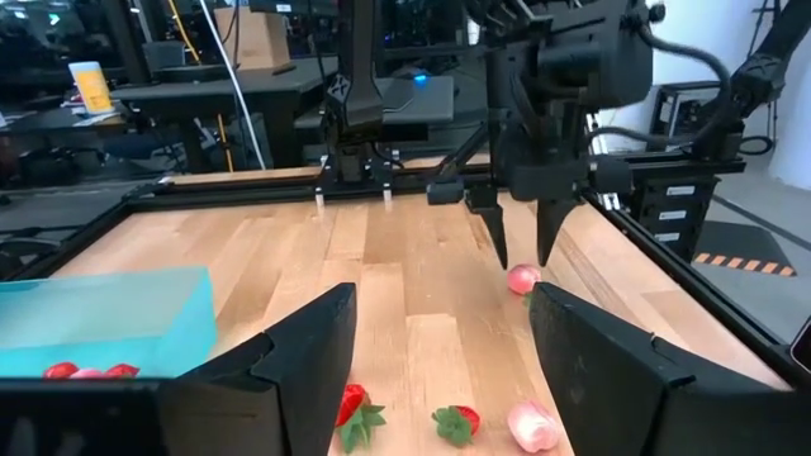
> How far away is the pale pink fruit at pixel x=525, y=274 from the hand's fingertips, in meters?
0.317
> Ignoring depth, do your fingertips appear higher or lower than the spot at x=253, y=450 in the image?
higher
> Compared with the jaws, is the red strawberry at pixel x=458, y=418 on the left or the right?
right
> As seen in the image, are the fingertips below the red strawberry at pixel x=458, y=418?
no
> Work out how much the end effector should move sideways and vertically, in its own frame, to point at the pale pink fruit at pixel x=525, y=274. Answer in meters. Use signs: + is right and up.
[0.104, -0.123]
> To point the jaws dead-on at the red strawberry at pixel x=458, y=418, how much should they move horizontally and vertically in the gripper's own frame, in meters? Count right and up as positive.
[0.021, -0.149]
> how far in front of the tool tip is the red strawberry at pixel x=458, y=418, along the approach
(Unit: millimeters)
112
